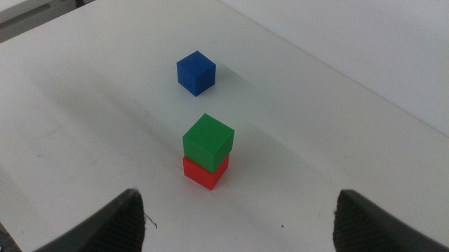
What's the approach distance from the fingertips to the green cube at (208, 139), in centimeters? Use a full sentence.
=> The forward distance from the fingertips along the gripper's pointing direction to the green cube at (208, 139) is 27.8 centimetres.
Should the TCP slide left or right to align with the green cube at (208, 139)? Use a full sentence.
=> The green cube at (208, 139) is positioned to the gripper's left.
